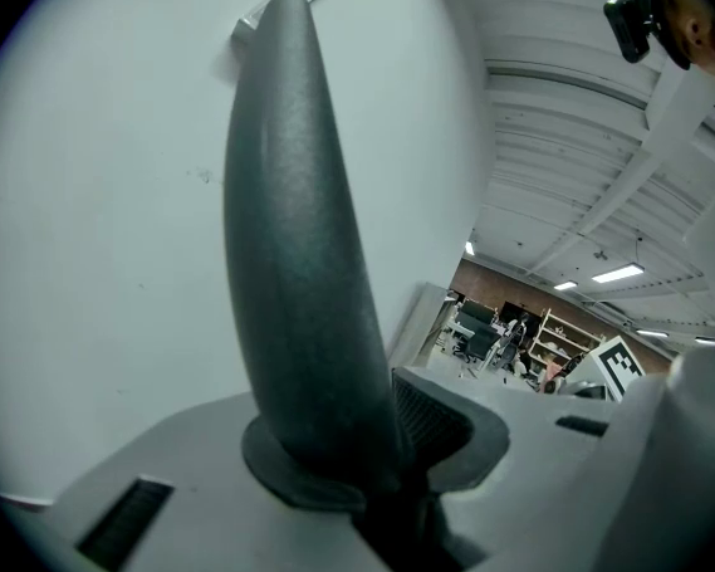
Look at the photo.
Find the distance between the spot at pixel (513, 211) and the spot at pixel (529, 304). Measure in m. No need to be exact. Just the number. 3.3
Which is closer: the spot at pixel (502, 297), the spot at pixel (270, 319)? spot at pixel (270, 319)
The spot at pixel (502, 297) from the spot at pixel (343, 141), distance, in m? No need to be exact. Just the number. 5.7
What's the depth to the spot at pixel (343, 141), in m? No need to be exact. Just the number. 0.4
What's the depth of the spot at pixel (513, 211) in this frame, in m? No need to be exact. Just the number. 2.4
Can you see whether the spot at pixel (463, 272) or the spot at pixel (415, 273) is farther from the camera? spot at pixel (463, 272)
